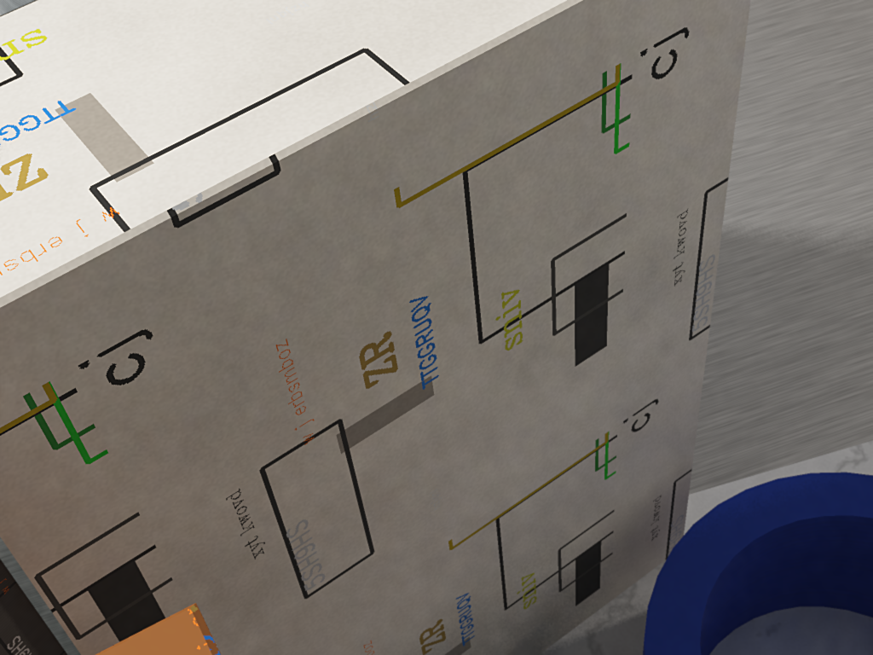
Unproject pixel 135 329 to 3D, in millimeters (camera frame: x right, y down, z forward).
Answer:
(-43, 0, 174)

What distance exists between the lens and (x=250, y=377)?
195 millimetres

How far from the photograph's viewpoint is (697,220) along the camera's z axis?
0.25 meters

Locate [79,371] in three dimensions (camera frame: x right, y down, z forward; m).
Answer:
(-0.050, 0.006, 0.172)

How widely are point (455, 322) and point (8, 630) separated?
91 millimetres

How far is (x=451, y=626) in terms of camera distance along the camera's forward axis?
0.29 m

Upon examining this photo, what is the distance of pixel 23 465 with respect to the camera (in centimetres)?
17.6

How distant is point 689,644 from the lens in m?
0.29

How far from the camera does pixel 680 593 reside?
297 millimetres

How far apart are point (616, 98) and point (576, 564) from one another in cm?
14.9

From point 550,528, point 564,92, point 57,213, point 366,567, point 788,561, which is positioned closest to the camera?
point 57,213

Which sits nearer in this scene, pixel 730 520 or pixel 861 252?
pixel 730 520

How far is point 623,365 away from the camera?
0.27m

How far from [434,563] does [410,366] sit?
68mm

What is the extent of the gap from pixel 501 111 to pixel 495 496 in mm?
104

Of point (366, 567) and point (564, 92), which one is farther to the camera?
point (366, 567)

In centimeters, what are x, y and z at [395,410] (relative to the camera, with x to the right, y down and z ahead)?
(-0.8, 1.5, 22.5)

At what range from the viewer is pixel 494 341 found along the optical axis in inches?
9.12

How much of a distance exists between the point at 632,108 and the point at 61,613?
129mm

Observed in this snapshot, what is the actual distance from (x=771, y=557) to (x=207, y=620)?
0.16 meters

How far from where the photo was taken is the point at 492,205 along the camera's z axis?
0.677 ft

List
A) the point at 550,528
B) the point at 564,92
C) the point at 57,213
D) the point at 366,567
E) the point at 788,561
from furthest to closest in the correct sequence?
the point at 788,561
the point at 550,528
the point at 366,567
the point at 564,92
the point at 57,213
